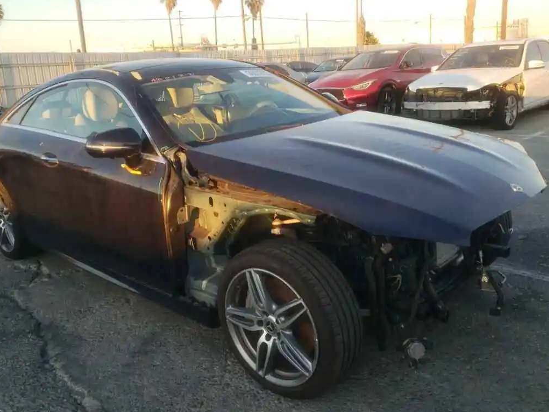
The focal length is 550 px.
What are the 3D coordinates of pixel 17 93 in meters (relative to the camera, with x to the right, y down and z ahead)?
(-9.96, -4.36, 21.26)

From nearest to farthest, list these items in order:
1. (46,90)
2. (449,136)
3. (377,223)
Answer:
(377,223), (449,136), (46,90)

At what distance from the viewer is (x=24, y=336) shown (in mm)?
3411

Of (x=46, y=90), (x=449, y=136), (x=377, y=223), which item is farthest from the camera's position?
(x=46, y=90)

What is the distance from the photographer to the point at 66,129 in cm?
377

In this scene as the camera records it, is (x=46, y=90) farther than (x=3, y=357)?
Yes

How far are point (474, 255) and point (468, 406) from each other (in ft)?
2.86

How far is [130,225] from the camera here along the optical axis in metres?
3.19

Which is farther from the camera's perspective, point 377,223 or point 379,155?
point 379,155

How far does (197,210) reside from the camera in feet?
9.84

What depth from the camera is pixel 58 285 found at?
13.6ft

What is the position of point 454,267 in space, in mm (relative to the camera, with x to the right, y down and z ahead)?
(986, 338, 3067)

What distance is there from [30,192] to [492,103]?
8028 mm

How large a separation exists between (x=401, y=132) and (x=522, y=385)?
153 centimetres

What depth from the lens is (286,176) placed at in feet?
8.47

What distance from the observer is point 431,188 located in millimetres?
2521

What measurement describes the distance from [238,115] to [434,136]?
120cm

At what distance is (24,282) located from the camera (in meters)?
4.23

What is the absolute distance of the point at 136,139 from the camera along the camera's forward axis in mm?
3022

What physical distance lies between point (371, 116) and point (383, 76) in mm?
8518

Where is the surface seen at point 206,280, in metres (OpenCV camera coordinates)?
(-0.37, 0.41, 3.03)

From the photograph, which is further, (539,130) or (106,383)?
(539,130)

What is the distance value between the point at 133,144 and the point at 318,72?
43.2 ft
